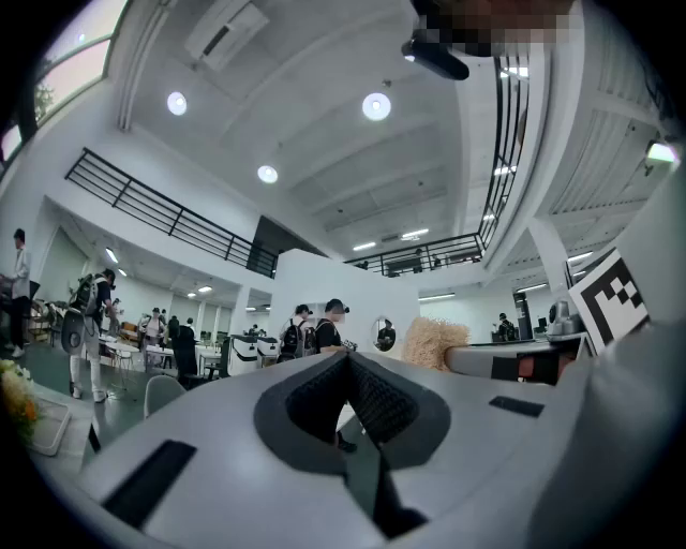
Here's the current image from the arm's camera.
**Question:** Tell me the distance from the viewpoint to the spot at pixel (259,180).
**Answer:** 4.40 m

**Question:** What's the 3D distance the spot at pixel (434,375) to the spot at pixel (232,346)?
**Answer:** 3.71 m

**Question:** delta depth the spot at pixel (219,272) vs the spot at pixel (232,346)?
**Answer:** 0.66 m

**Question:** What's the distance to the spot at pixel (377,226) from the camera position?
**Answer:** 6.76 m

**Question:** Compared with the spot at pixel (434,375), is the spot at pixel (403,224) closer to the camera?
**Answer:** no

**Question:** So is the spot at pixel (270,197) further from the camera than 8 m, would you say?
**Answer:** no

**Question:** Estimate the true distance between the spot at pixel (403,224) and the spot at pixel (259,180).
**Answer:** 5.72 m

